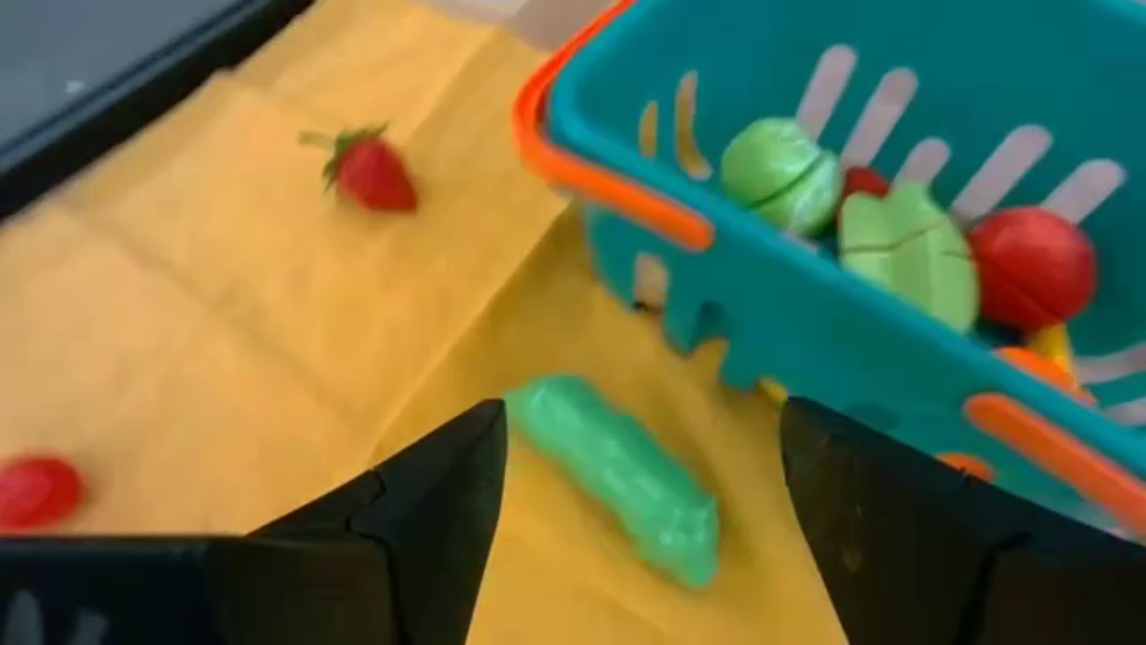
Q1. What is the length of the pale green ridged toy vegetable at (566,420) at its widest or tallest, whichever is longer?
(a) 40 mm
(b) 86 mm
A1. b

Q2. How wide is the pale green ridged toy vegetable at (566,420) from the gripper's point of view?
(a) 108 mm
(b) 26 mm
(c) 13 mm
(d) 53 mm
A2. b

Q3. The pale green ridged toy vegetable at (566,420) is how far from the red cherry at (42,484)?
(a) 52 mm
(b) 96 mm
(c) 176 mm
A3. c

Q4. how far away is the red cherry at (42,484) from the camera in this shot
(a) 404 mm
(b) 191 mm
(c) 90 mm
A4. b

